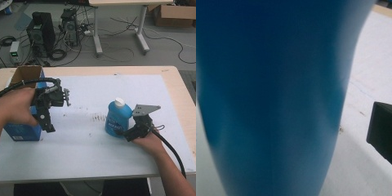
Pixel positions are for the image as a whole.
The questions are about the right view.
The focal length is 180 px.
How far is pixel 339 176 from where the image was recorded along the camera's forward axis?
0.138 meters

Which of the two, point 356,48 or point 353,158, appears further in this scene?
point 356,48

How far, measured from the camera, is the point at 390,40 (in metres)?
0.293

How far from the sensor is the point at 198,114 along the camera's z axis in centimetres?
16.9

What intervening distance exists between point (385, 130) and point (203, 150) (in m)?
0.132

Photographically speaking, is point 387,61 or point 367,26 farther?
point 367,26

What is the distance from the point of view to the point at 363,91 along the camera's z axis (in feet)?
0.678

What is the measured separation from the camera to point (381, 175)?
142 mm

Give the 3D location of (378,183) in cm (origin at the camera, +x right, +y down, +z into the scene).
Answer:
(5.9, 6.1, 13.8)

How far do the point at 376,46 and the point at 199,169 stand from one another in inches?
10.81

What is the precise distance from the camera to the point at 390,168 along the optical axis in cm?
14.7

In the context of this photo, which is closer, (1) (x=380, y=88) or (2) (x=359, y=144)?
(2) (x=359, y=144)

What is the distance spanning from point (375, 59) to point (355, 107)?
3.92 inches

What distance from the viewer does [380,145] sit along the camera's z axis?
0.096 meters

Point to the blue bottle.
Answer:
(271, 89)

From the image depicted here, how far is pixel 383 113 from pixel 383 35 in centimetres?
25.6

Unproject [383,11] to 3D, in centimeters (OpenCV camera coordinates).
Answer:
(18.1, -17.8, 39.9)

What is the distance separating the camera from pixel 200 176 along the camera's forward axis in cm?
12.6
